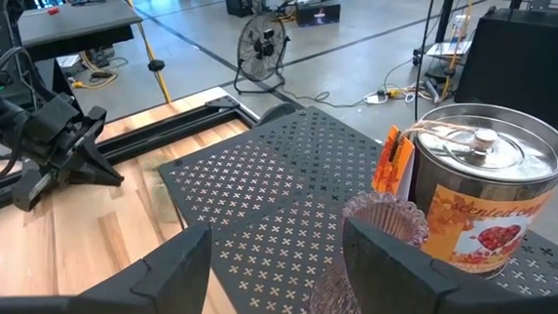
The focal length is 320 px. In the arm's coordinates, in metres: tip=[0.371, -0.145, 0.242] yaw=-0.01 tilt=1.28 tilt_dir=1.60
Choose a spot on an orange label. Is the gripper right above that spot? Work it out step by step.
Orange label: pixel (477, 225)
Spot straight below the gripper: below the image
Error right in the image ≈ 0.110 m
Error up in the image ≈ 0.048 m
Image right, in the arm's axes = (cos(yaw), sin(yaw)) = (cos(-0.01), sin(-0.01)) = (1.000, -0.010)
Image up, in the arm's axes = (-sin(yaw), cos(yaw)) = (0.010, 1.000)
Move = error right × image right + error up × image up = 0.110 × (1.000, -0.010) + 0.048 × (0.010, 1.000) = (0.110, 0.047) m
Goal = tip + move = (0.371, -0.145) + (0.110, 0.047) = (0.481, -0.098) m
Length of the move = √(0.110² + 0.047²) = 0.120 m
Lined up (within 0.02 m)? 0.120 ≥ 0.02, so no
